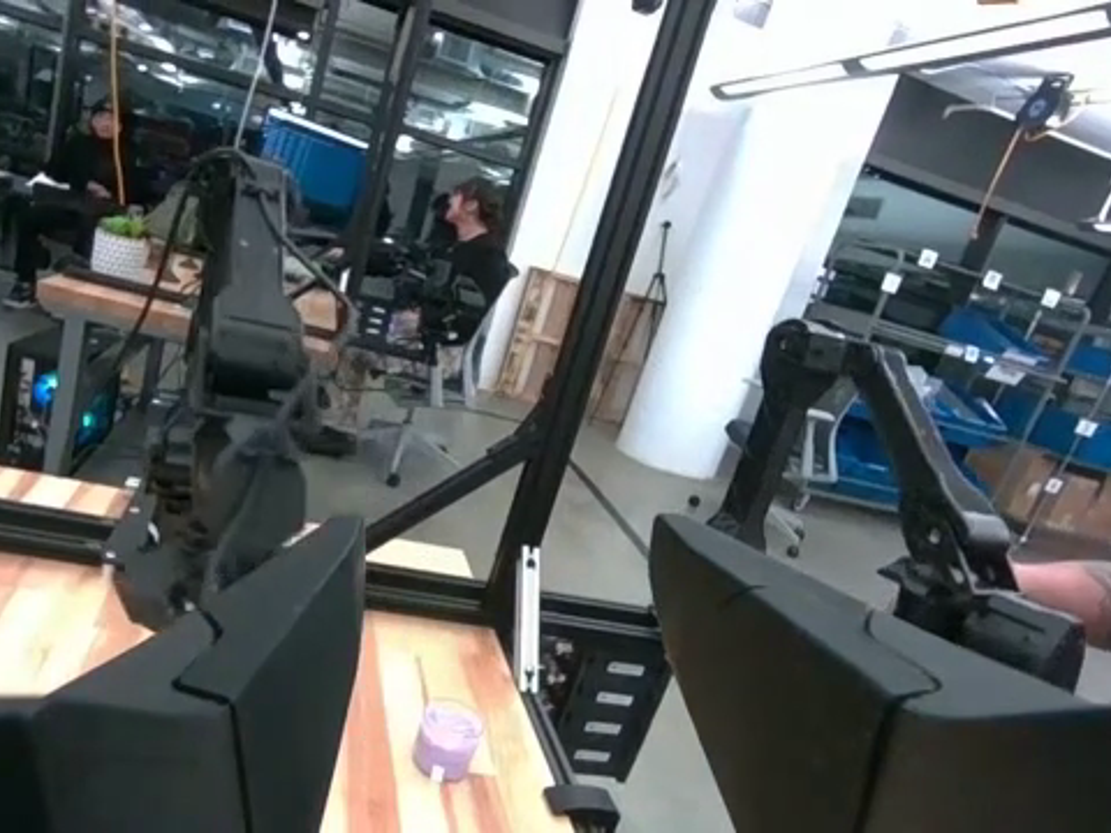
- 2 centimetres wide hole, the ribbed dusty-pink holder pass or not
(yes/no)
= no
- Give me the depth of the ribbed dusty-pink holder. Report lengths in cm. Leave out the unit.
= 64.2
